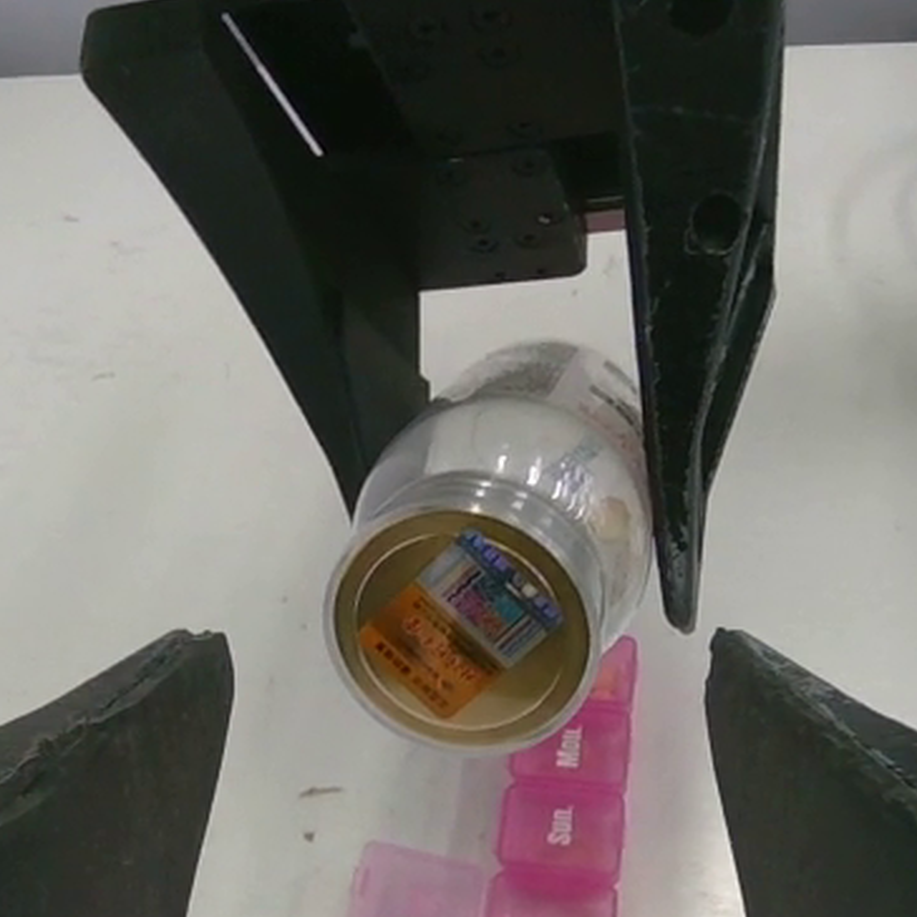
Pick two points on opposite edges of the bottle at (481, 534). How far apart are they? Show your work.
Actual size ≈ 4.8 cm
Endpoints: (368, 478), (634, 611)
Size in the image = √((634 − 368)² + (611 − 478)²) = 297 px
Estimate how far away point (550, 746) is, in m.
0.323
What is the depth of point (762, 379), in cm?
43.0
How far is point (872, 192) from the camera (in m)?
0.488
